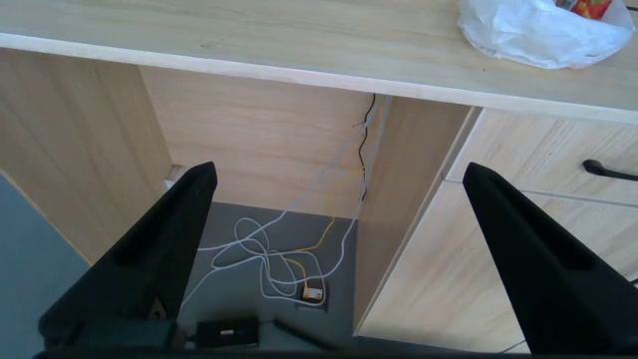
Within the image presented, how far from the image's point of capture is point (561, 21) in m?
0.352

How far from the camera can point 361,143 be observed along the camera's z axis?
3.399 feet

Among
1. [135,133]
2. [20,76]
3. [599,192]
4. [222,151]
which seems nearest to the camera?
[599,192]

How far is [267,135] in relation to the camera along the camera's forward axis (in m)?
1.072

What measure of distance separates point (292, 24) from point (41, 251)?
1.337m

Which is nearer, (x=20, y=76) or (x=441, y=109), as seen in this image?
(x=441, y=109)

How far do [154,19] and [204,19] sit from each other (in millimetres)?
64

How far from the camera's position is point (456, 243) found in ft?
1.935

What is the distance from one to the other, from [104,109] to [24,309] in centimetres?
78.1

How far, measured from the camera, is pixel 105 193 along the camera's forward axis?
0.882 meters

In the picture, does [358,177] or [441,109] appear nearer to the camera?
[441,109]

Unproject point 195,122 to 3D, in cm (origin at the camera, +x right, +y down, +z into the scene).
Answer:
(-40.1, -20.4, 106.3)

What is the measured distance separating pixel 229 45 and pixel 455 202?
38.5 centimetres

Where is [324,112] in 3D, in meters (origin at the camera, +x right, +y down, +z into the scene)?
(0.010, -0.217, 0.980)

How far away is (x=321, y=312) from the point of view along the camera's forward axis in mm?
1133

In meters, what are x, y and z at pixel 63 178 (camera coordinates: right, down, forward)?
(-0.577, -0.018, 0.741)

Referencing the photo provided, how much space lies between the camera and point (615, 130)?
15.08 inches

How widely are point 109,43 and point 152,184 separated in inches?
31.37

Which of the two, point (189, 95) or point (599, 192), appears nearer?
point (599, 192)

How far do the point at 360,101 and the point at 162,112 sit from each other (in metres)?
0.619

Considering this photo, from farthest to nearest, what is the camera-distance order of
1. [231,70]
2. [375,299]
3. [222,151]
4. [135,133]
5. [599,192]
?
[222,151], [135,133], [375,299], [599,192], [231,70]

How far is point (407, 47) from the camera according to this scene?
0.426 m

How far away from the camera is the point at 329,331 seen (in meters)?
1.101
